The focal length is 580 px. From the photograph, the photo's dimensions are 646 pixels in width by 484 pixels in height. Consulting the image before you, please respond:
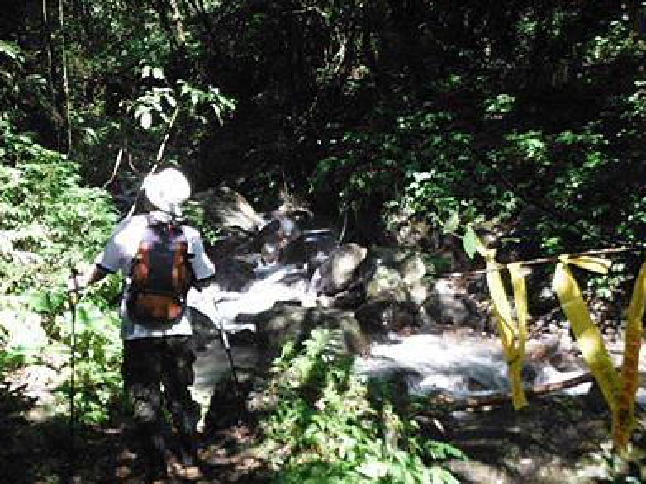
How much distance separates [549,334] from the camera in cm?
908

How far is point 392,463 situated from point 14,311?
15.6 ft

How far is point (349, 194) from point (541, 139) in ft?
14.1

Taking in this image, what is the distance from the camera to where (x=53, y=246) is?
7.85 m

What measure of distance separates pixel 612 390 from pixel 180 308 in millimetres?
3106

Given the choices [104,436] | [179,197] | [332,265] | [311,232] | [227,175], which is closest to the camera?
[179,197]

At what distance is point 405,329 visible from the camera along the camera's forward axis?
10.0m

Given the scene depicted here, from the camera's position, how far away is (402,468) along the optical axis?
14.1 feet

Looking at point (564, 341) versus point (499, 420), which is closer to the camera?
point (499, 420)

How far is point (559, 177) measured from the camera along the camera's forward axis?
31.7 feet

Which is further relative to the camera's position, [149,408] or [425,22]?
[425,22]

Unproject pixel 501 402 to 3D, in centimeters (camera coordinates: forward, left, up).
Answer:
(695, -216, -193)

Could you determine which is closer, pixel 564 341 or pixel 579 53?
pixel 564 341

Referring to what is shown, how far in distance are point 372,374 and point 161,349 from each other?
4228 mm

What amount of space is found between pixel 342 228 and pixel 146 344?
30.6 ft

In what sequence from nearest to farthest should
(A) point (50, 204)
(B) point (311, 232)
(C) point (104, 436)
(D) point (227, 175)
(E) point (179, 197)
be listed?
(E) point (179, 197), (C) point (104, 436), (A) point (50, 204), (B) point (311, 232), (D) point (227, 175)

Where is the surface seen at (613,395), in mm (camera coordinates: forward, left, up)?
(2793, -1430, -755)

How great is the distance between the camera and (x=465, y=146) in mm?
11666

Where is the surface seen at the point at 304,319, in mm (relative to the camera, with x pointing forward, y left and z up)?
(9550, 279, -1256)

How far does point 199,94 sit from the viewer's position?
328 inches

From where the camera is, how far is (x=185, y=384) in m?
4.92

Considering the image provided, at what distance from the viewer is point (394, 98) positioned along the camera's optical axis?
14.0m

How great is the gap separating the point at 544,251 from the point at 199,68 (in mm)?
11368
